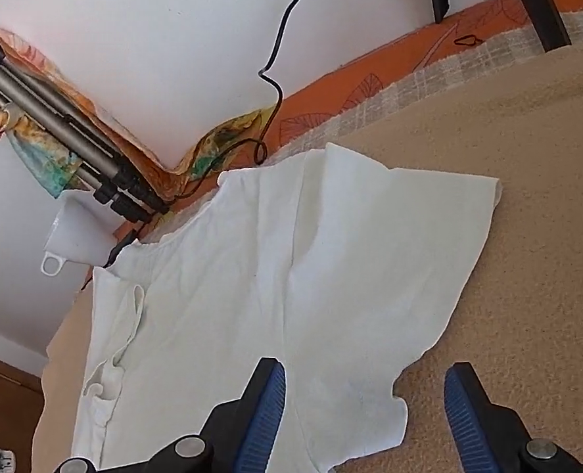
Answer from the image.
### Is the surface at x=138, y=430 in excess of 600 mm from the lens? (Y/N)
N.

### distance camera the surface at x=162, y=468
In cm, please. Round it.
It's 7 cm away.

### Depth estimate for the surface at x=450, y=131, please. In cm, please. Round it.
Roughly 19 cm.

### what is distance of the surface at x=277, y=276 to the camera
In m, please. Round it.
That's 0.22 m.

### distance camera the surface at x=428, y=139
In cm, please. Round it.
About 20 cm.

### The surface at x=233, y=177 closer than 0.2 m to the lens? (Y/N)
N.

